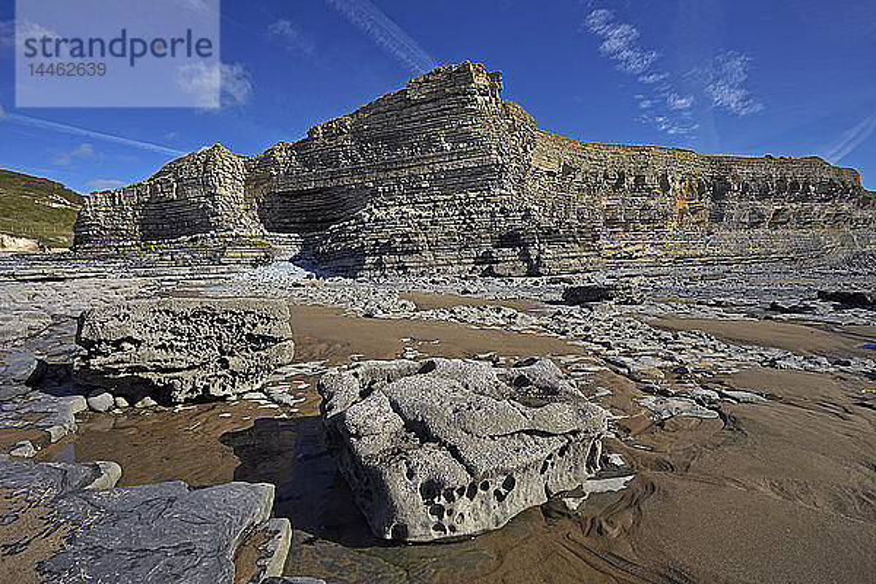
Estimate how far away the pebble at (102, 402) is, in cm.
340.7
